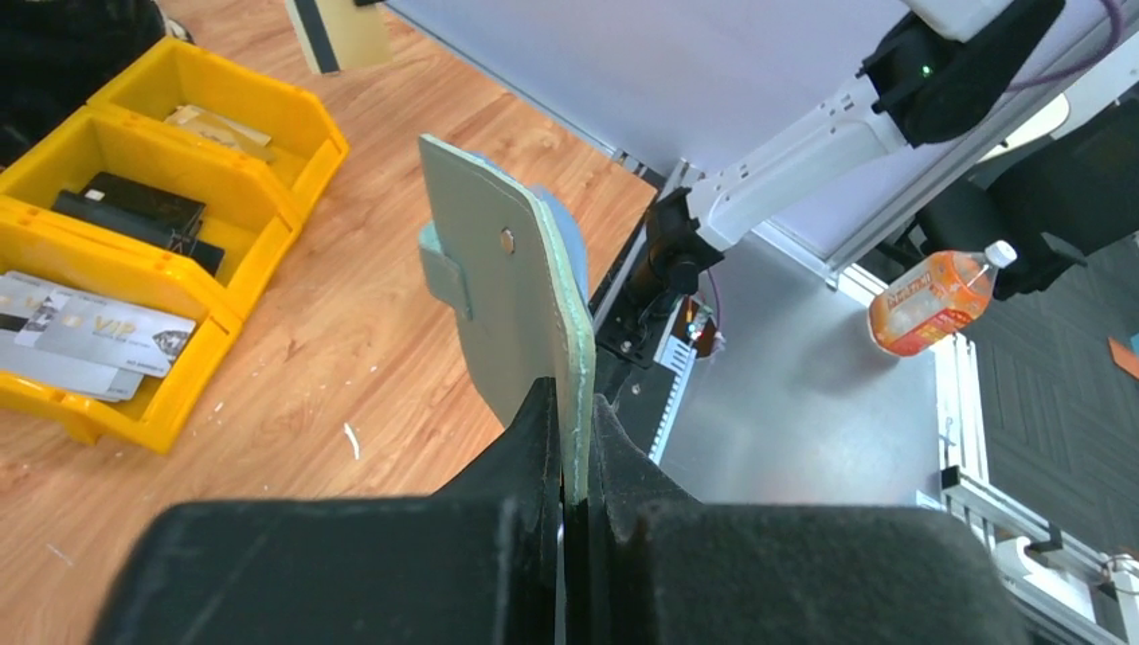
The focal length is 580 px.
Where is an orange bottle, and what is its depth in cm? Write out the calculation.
Position in the image: (935, 298)
Endpoints: (921, 263), (966, 325)
Span in pixels = sqrt((966 - 921)**2 + (325 - 263)**2) = 77 px
Actual span ~ 10.0 cm
Depth = focal length * actual span / span in pixels = 580 * 10.0 / 77 = 75.3 cm
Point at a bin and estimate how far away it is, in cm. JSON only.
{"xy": [179, 74], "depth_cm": 56.3}
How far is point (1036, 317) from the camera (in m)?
2.891
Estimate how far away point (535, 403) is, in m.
0.128
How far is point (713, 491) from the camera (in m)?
0.608
